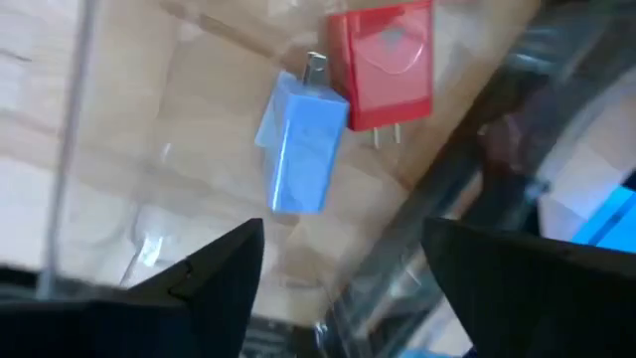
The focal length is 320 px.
Query: Estimate the camera's range to the point at column 363, row 146. Reply in plain English.
Result: Maybe 8.1 inches.
Query: Work out how far the point at column 125, row 40 is from the camera's viewpoint. Reply in plain English.
Result: Around 6.0 inches.
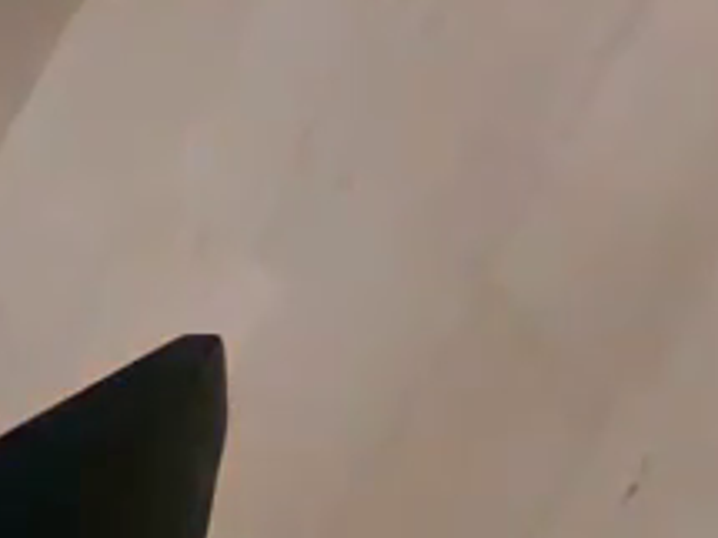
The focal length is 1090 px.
Query: Estimate the camera's range to the point at column 629, row 406. Reply in plain English.
Result: Maybe 11.0 inches.
Query: Work out how far the point at column 192, row 105 is from the camera's viewpoint. Reply in plain English.
Result: Around 12.0 inches.
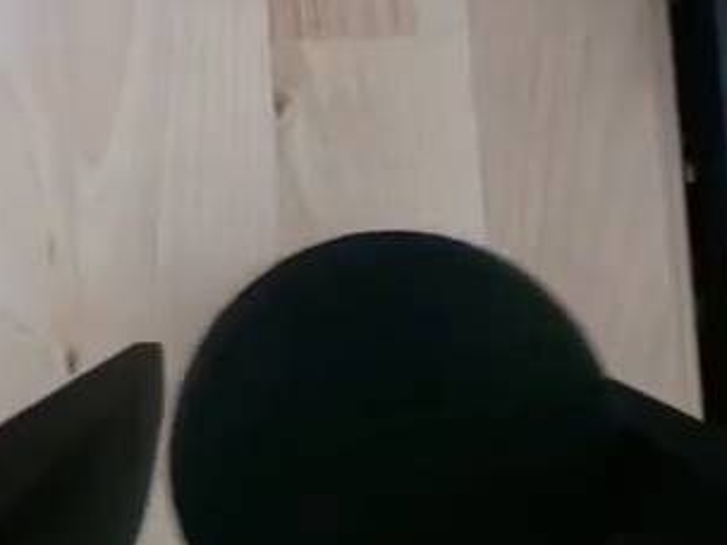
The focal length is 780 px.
Query: Estimate the camera's range to the point at column 154, row 378. Reply in plain English.
Result: Maybe 3.9 inches.
Query: Work out how far the point at column 240, row 479 is from the camera's viewpoint. Reply in plain English.
Result: Around 3.0 inches.
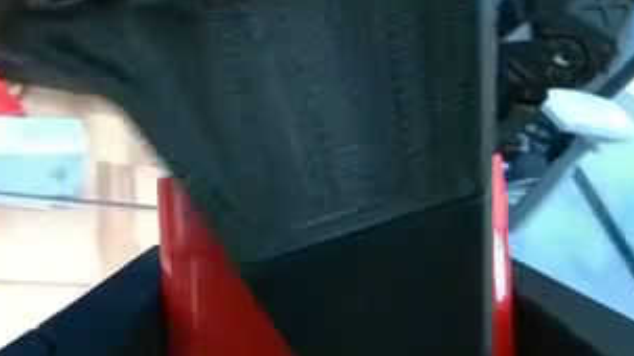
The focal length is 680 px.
Query: Estimate the camera's range to the point at column 191, row 32. Reply in plain English.
Result: Maybe 2.8 inches.
Query: Work out how far the point at column 304, row 124 is from the camera's viewpoint. Reply in plain English.
Result: Around 2.9 inches.
